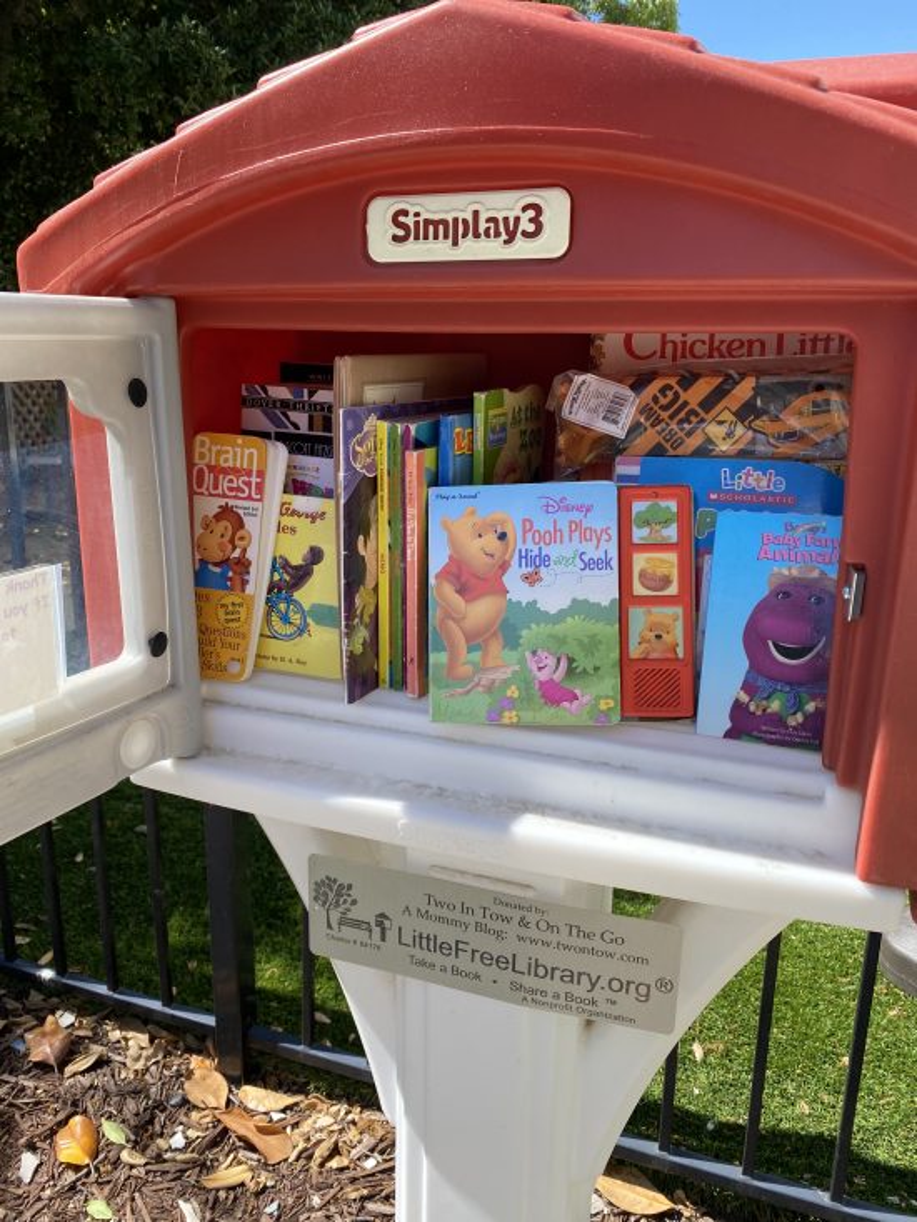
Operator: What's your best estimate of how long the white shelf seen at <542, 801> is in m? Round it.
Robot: Estimated 0.5 m.
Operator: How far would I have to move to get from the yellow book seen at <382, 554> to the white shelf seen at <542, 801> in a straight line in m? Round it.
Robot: I'd say 0.2 m.
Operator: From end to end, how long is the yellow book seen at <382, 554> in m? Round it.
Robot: I make the yellow book seen at <382, 554> about 0.2 m.
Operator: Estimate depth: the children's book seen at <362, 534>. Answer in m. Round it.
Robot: Around 1.2 m.
